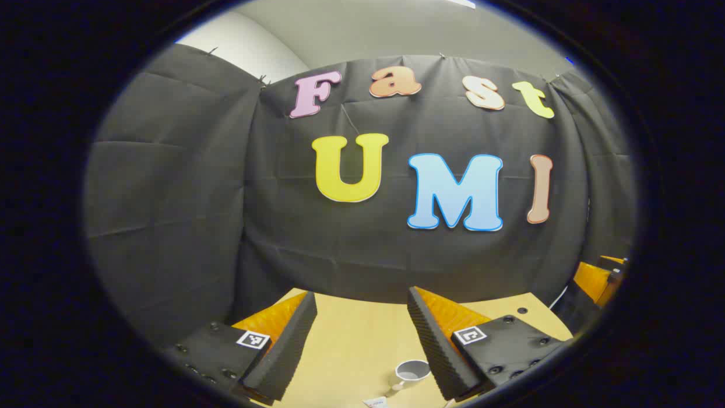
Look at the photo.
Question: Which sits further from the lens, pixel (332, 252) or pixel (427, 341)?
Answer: Out of pixel (427, 341) and pixel (332, 252), the one further from the camera is pixel (332, 252).

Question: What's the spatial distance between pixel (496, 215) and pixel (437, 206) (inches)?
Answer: Going straight from pixel (496, 215) to pixel (437, 206) covers 10 in.

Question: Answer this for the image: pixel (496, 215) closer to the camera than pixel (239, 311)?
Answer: Yes

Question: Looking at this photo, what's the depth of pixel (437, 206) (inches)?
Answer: From the viewpoint of this photo, pixel (437, 206) is 25 in away.

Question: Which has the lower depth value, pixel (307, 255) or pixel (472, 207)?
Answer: Out of pixel (307, 255) and pixel (472, 207), closest to the camera is pixel (472, 207).

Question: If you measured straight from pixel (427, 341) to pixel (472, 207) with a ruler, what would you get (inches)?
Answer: Pixel (427, 341) and pixel (472, 207) sit about 26 in from each other.

